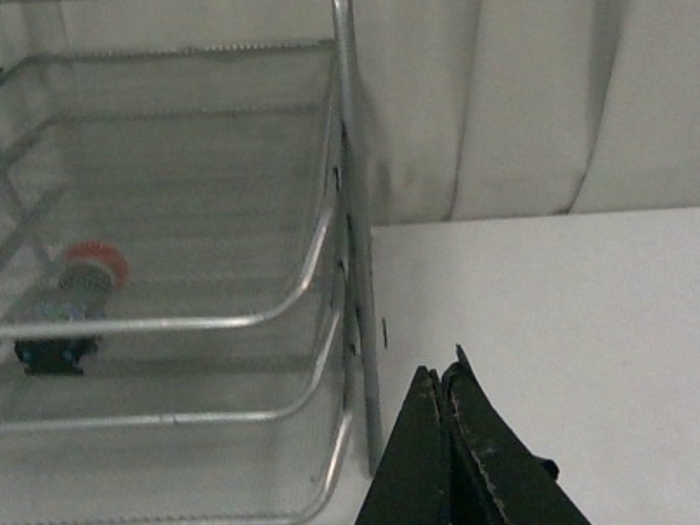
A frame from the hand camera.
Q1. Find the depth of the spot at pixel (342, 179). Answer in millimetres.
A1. Approximately 386 millimetres.

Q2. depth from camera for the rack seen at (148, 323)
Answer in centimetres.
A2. Approximately 29.0 centimetres.

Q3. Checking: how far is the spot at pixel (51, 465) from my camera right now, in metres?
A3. 0.443 metres or so.

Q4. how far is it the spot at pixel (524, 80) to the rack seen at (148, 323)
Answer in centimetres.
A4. Around 40.3 centimetres, point to point.

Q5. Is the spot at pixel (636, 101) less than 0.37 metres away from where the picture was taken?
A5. No

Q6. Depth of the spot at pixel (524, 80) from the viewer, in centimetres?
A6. 57.0 centimetres, roughly.

